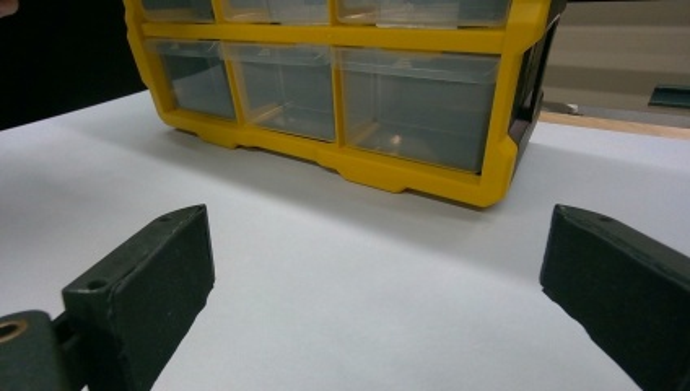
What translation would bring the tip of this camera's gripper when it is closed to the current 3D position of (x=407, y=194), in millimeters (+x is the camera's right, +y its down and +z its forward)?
(41, -7, 166)

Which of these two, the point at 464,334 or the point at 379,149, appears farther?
the point at 379,149

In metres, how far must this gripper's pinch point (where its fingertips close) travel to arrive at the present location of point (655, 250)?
0.068

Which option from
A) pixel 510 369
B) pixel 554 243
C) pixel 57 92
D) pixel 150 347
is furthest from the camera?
pixel 57 92

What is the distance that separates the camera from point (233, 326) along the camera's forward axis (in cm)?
18.2

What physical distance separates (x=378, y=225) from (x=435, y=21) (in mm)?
135

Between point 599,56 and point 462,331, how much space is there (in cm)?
135.5

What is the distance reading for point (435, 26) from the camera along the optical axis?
0.216m

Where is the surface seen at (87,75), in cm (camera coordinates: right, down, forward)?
(-80.2, -37.2, 109.3)

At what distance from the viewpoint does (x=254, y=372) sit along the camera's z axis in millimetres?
160

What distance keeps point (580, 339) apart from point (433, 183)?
0.419ft

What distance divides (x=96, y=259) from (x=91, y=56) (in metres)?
1.156

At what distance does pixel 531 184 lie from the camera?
0.279 m

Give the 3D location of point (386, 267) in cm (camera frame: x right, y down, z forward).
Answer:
(2.5, 4.4, 21.2)

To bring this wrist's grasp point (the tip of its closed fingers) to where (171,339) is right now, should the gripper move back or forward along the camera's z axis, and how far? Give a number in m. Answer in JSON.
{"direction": "back", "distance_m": 0.039}

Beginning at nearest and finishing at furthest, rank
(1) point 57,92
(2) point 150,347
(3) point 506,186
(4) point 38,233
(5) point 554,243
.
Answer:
(2) point 150,347
(5) point 554,243
(3) point 506,186
(4) point 38,233
(1) point 57,92

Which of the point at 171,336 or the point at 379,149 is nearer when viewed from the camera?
the point at 171,336

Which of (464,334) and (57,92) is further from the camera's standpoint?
(57,92)

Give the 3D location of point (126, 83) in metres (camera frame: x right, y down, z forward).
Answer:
(-0.735, -0.375, 1.183)

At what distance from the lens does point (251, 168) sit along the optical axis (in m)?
0.331

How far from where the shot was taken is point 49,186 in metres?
0.326

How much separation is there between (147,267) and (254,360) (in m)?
0.119

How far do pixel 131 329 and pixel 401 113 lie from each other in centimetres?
23.0

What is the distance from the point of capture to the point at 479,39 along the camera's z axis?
20.0 centimetres

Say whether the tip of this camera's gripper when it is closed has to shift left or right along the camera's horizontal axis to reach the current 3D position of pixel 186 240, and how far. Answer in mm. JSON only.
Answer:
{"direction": "left", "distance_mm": 44}

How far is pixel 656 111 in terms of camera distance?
3.755 ft

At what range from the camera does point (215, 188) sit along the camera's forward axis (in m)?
0.304
